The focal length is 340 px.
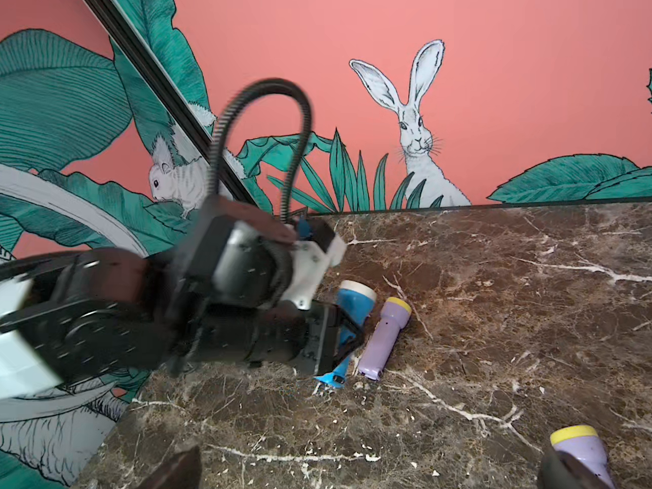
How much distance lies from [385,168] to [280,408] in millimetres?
485

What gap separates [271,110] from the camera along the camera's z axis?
0.77m

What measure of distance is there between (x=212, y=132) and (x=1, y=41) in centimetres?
35.6

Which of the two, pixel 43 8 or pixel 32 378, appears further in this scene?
pixel 43 8

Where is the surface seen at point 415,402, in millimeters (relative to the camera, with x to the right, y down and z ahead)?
(126, 206, 449)

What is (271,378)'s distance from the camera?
600 millimetres

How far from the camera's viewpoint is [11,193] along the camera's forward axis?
0.65 meters

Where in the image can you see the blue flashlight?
(354,304)

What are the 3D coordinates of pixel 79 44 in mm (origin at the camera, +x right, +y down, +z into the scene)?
(-460, -349, 743)

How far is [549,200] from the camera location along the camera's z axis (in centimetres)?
60.2

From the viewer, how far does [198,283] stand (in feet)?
0.81

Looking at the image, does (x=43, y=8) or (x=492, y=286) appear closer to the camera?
(x=492, y=286)

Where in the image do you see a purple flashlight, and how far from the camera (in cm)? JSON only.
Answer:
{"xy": [384, 336], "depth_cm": 50.5}

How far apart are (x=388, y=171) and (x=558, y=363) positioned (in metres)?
0.47

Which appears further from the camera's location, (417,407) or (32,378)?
(417,407)

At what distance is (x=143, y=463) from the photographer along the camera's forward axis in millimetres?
607

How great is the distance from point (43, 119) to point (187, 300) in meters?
0.64

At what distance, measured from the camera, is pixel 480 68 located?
20.69 inches

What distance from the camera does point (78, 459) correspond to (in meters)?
0.71
